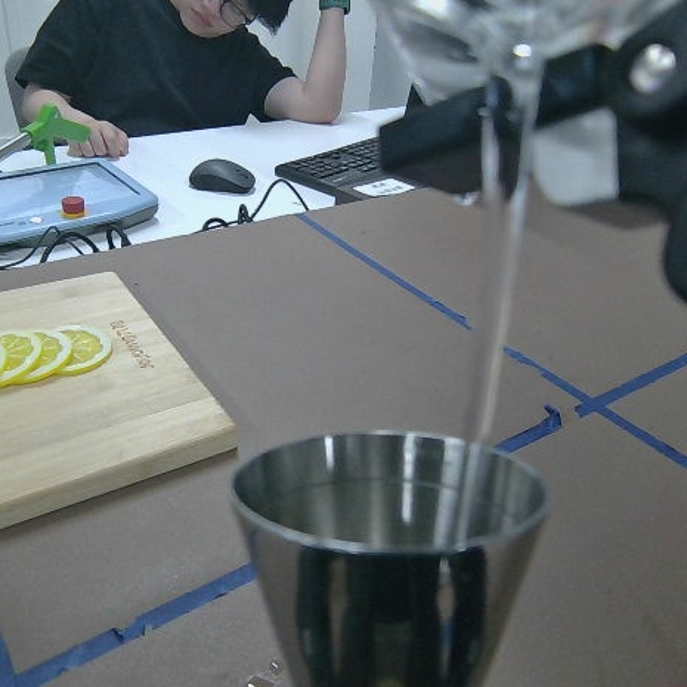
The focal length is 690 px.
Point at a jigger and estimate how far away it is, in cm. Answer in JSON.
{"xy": [389, 556], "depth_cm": 9.5}
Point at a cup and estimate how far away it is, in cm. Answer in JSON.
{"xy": [513, 14], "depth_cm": 8.5}
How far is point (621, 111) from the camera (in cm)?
7.9
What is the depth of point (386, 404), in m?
0.47
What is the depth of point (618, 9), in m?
0.08
